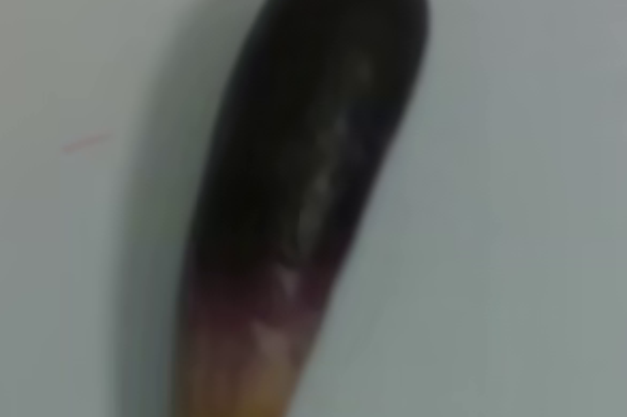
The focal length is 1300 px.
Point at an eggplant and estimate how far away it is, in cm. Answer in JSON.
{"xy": [322, 82], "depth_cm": 29.6}
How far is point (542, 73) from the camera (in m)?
0.340
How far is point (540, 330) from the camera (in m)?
0.334
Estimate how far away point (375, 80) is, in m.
0.301
